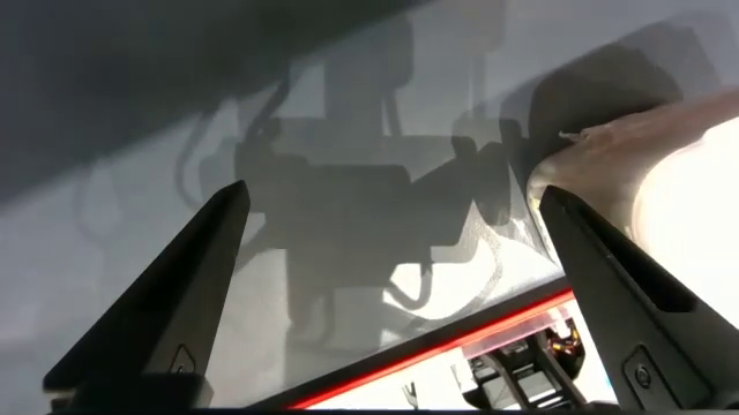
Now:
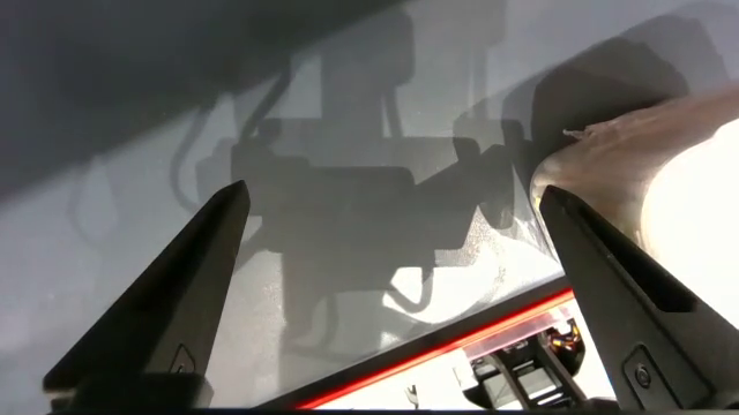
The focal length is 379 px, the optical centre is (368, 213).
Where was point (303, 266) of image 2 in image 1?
[305, 263]
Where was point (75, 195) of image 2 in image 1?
[82, 192]
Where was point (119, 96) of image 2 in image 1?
[126, 95]
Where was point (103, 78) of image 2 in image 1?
[111, 78]
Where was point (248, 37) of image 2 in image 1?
[254, 39]
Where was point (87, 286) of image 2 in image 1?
[93, 281]
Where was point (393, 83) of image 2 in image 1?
[395, 85]
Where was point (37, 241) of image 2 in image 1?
[44, 237]
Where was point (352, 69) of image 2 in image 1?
[355, 72]
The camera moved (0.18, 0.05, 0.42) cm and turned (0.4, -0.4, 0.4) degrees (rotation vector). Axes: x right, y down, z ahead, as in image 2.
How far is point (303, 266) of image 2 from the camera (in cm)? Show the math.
Same point in image 1: (305, 263)
Lens distortion: small
With the camera's turn undone = (305, 263) rotated by (-0.4, 0.4, -0.4) degrees = (308, 266)
Parallax in x = 308 − 303 = 5 px, too small to triangulate
Estimated depth ≈ 16.3 cm
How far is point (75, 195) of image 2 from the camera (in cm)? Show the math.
Same point in image 1: (82, 192)
Lens distortion: small
With the camera's turn undone = (82, 192) rotated by (-0.4, 0.4, -0.4) degrees = (86, 197)
Parallax in x = 86 − 75 = 11 px
Pixels from centre = 86 − 368 = -282 px
Depth = (focal length × move right − pixels from centre × move ahead) ÷ parallax = (379 × 0.18 − (-282) × 0.42) ÷ 11 = (68.22 − (-118.44)) ÷ 11 = 186.66 ÷ 11 = 17.0 cm
